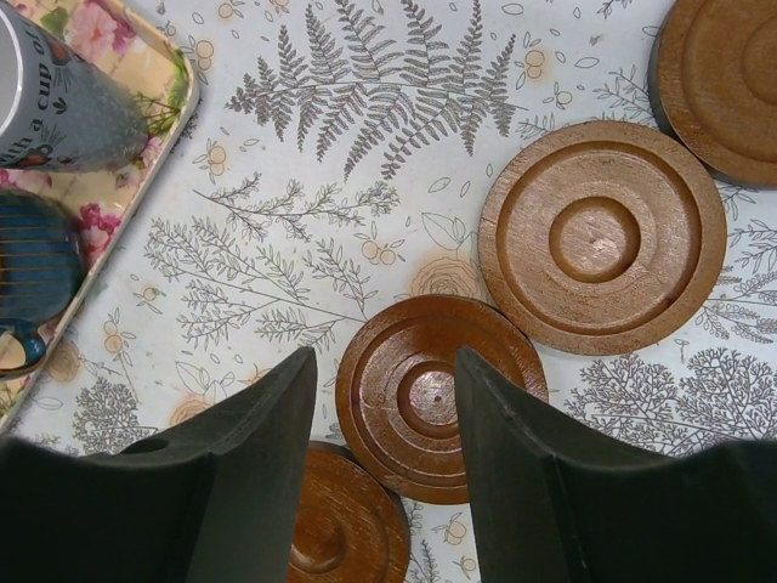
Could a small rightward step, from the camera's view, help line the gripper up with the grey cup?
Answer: No.
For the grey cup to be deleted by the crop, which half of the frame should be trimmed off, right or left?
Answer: Left.
